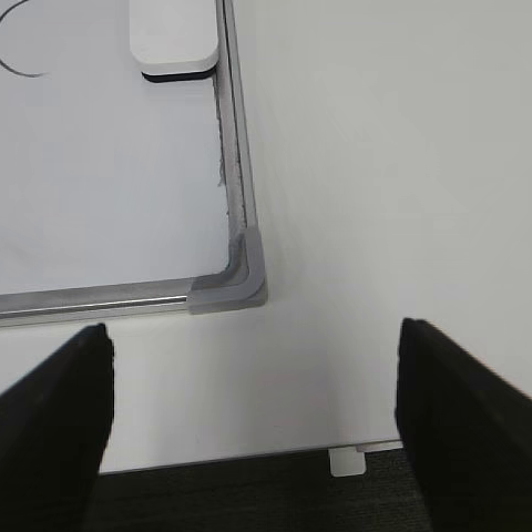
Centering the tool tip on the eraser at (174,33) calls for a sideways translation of 4.9 centimetres left.
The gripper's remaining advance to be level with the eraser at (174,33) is 30.9 centimetres.
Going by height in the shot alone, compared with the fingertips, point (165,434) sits lower.
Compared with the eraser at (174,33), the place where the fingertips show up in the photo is lower.
